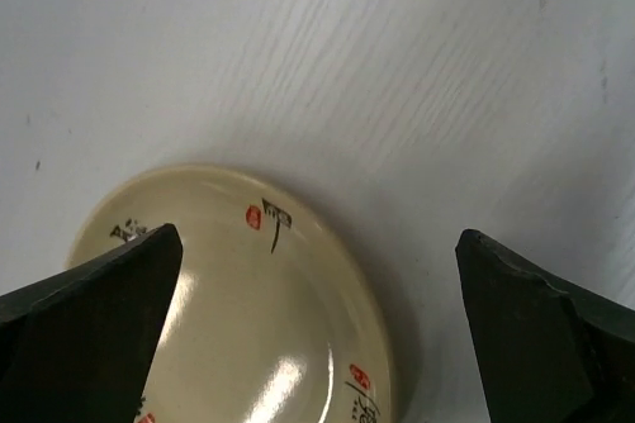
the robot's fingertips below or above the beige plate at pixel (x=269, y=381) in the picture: above
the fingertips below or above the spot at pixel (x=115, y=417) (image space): above
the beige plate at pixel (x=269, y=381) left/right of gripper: left
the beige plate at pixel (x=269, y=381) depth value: 191 millimeters
